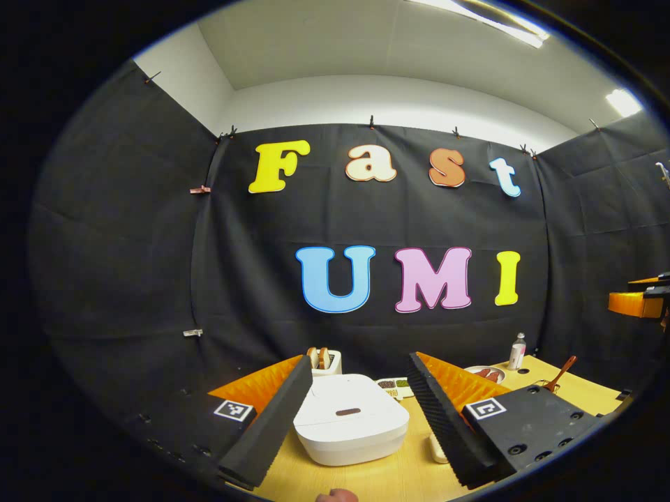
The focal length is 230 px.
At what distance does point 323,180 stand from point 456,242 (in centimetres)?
68.5

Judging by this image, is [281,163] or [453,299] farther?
[281,163]

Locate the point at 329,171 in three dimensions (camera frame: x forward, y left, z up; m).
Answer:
(0.984, 0.030, 0.419)

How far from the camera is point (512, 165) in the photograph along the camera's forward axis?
2.927 feet

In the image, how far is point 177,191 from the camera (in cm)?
79.9

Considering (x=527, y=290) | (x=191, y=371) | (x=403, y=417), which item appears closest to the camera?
(x=403, y=417)

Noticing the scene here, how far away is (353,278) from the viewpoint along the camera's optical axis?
0.919 metres

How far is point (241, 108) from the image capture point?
1.107 metres

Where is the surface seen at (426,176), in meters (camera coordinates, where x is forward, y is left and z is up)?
(0.942, -0.424, 0.405)

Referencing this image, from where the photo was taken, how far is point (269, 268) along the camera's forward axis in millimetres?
954

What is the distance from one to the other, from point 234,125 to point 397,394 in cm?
177.3

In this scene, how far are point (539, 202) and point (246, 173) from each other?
1.643 metres

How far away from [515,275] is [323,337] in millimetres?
981

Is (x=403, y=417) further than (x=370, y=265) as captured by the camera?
No

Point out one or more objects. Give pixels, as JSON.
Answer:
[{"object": "white rice cooker", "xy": [350, 417]}, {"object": "wooden desk", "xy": [388, 481]}]

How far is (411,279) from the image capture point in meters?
0.894

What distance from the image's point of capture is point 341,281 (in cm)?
92.1

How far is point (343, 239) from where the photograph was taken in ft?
3.092
